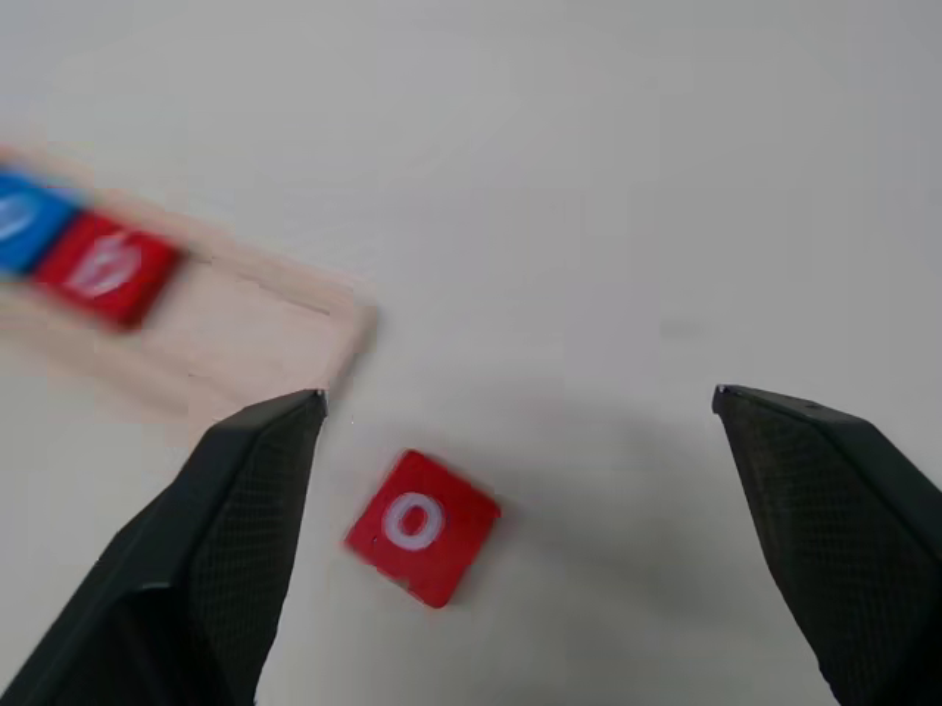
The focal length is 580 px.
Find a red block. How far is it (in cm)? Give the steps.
Position in the image: (423, 530)
Edges: (390, 579), (460, 478)
Span in pixels = √((460 − 390)² + (579 − 478)²) = 123 px
Real span ≈ 3.2 cm
Distance = focal length × real span / span in pixels = 580 × 3.2 / 123 = 15.1 cm
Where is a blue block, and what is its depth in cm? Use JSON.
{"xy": [37, 212], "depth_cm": 18.5}
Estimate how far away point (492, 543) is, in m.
0.158
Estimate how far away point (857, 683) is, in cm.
6.7
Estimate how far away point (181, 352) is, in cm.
18.0
